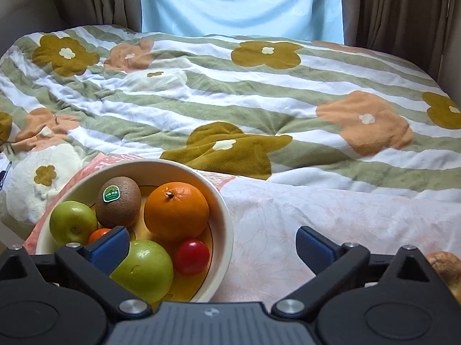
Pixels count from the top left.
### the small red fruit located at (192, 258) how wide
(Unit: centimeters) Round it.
Probably around 3 centimeters.

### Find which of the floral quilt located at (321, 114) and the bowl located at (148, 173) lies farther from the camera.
It's the floral quilt.

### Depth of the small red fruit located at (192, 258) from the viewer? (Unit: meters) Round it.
0.22 meters.

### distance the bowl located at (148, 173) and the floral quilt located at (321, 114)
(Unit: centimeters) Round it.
Best guess: 56 centimeters.

